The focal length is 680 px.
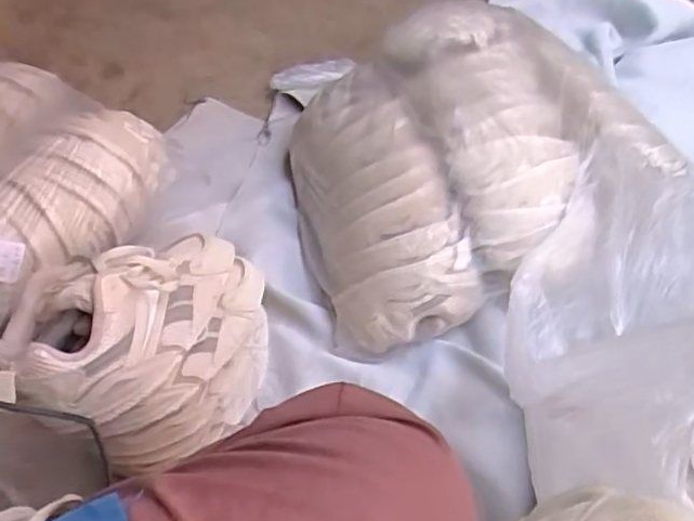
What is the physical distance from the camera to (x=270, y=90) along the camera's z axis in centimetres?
107.0

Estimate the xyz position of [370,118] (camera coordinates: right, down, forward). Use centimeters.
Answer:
(3.0, -17.5, 83.5)

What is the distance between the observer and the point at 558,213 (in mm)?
739

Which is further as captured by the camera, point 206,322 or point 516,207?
point 516,207

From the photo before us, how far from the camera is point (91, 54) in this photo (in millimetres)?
1167

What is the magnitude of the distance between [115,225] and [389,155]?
12.44 inches

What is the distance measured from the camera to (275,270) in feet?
2.810

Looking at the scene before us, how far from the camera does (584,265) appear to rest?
2.399ft

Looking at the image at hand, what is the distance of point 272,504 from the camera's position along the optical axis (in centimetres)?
30.7

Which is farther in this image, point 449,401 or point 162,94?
point 162,94

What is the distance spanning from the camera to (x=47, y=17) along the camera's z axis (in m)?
1.209

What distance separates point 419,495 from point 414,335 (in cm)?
44.1

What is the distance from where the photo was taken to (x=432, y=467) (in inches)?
12.87

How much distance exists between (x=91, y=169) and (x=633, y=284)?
589 millimetres

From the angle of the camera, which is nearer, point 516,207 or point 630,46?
point 516,207

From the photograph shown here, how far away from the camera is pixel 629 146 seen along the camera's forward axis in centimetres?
77.1

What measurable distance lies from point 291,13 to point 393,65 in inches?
17.89

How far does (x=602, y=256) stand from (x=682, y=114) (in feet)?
1.345

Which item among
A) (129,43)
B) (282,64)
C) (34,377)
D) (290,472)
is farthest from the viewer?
(129,43)

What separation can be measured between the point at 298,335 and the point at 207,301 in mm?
218

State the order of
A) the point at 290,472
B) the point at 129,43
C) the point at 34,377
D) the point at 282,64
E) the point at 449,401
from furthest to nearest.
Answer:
1. the point at 129,43
2. the point at 282,64
3. the point at 449,401
4. the point at 34,377
5. the point at 290,472

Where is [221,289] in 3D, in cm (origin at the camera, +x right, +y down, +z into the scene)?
(-11.7, 2.7, 64.9)

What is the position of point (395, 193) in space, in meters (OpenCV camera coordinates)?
(0.055, -0.076, 0.763)
